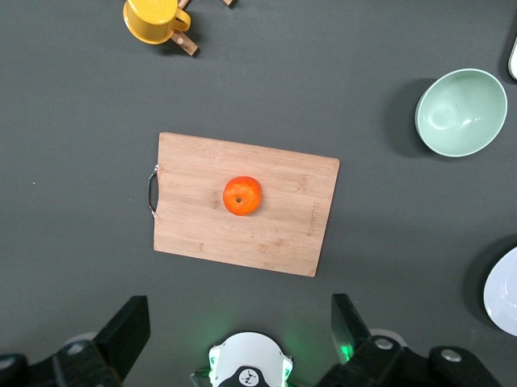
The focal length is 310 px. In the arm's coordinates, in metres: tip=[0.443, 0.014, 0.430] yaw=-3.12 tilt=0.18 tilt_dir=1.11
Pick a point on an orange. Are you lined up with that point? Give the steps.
Orange: pixel (243, 191)
Spot straight below the gripper: (274, 174)
Error right in the picture ≈ -0.049 m
Error up in the picture ≈ -0.018 m
Picture right, in the arm's axes = (cos(yaw), sin(yaw)) = (cos(-3.12), sin(-3.12)) = (-1.000, -0.022)
Picture up, in the arm's axes = (-sin(yaw), cos(yaw)) = (0.022, -1.000)
Move = error right × picture right + error up × picture up = -0.049 × (-1.000, -0.022) + (-0.018) × (0.022, -1.000) = (0.049, 0.019) m
New position = tip + move = (0.443, 0.014) + (0.049, 0.019) = (0.492, 0.033) m
Distance to move = √(0.049² + 0.019²) = 0.053 m
Lined up (within 0.02 m)? 0.053 ≥ 0.02, so no
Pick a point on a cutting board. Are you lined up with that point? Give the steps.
Cutting board: pixel (279, 238)
Spot straight below the gripper: (274, 174)
Error right in the picture ≈ 0.008 m
Error up in the picture ≈ -0.125 m
Picture right, in the arm's axes = (cos(yaw), sin(yaw)) = (cos(-3.12), sin(-3.12)) = (-1.000, -0.022)
Picture up, in the arm's axes = (-sin(yaw), cos(yaw)) = (0.022, -1.000)
Move = error right × picture right + error up × picture up = 0.008 × (-1.000, -0.022) + (-0.125) × (0.022, -1.000) = (-0.011, 0.125) m
New position = tip + move = (0.443, 0.014) + (-0.011, 0.125) = (0.432, 0.139) m
Distance to move = √((-0.011)² + 0.125²) = 0.125 m
Lined up (within 0.02 m)? 0.125 ≥ 0.02, so no
